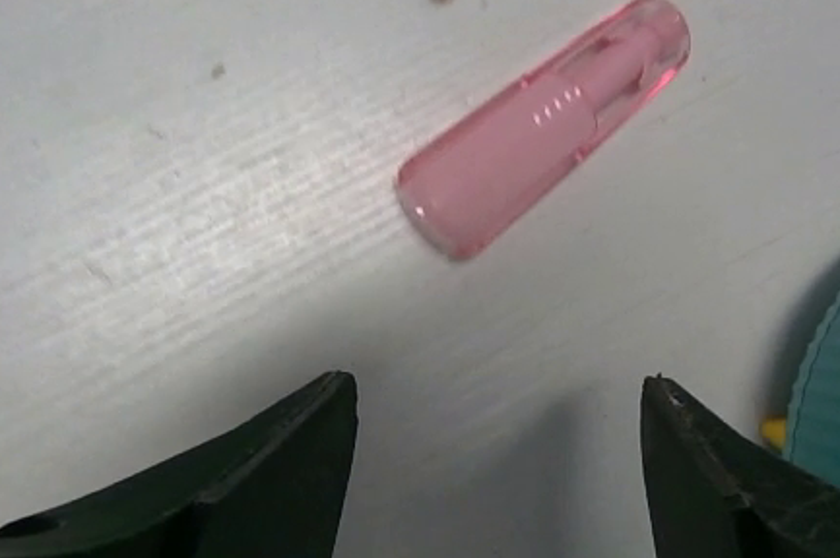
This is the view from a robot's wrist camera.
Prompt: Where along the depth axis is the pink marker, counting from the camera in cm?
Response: roughly 18.1 cm

